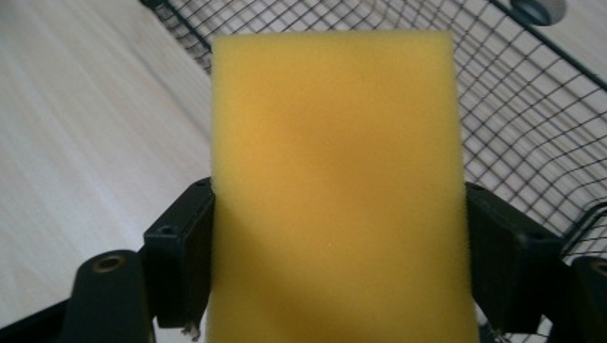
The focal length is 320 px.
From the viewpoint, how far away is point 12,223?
224 millimetres

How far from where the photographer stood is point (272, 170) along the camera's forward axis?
0.266 ft

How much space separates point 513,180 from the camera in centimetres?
23.1

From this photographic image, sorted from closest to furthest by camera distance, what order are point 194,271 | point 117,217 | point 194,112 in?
point 194,271
point 117,217
point 194,112

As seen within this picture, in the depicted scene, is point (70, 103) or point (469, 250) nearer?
point (469, 250)

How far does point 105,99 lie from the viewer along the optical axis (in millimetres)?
250

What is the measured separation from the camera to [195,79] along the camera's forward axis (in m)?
0.25

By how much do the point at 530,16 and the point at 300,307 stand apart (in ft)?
1.01

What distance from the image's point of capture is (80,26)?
0.880 ft

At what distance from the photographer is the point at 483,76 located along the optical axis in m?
0.25

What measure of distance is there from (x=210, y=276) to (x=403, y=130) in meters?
0.06

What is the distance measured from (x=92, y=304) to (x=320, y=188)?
52 mm

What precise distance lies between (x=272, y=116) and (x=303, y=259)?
0.122ft

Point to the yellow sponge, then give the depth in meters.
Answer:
(336, 186), 0.080 meters

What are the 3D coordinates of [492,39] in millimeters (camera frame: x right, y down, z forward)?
(156, -109, 259)

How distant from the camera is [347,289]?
7.8 cm

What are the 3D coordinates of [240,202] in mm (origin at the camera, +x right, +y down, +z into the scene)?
(-16, 8, 81)

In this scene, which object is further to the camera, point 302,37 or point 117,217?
point 117,217
